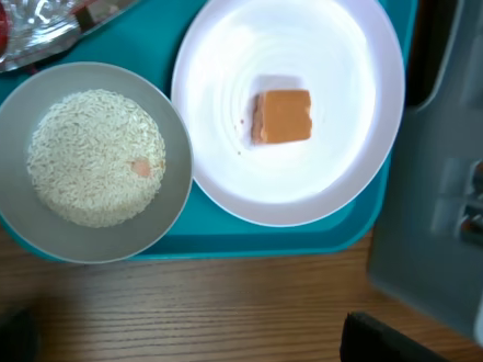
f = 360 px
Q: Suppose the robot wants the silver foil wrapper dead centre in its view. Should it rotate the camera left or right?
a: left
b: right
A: a
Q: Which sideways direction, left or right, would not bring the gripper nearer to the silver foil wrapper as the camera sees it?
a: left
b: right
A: b
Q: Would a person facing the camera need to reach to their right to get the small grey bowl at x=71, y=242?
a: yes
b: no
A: a
